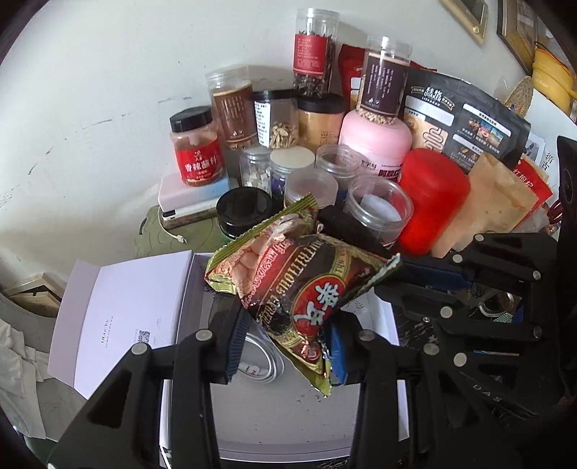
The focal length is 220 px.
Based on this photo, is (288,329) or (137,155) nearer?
(288,329)

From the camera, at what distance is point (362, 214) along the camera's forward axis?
0.26 metres

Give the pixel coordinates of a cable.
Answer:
(267, 364)

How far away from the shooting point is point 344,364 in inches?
2.56

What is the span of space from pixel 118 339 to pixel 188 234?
0.22 meters

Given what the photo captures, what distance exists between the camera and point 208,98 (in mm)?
302

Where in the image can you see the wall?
(108,90)

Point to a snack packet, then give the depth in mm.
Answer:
(307, 285), 86 mm

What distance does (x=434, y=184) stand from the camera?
0.24 meters

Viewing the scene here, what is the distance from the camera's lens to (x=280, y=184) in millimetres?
318

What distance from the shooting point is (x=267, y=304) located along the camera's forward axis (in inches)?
3.55

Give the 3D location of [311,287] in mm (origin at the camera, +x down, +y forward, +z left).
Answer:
(21, 86, -10)

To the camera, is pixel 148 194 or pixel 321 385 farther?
pixel 148 194

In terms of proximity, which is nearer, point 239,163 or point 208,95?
point 208,95

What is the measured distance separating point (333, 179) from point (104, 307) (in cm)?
40.2

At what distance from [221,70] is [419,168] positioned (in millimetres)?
315

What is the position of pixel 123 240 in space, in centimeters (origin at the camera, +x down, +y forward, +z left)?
(1.6, 44.2, 40.0)

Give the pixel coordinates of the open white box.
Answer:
[289, 426]

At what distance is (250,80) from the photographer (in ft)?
1.00

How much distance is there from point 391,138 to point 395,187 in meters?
0.07

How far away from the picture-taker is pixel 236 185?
41.4 cm
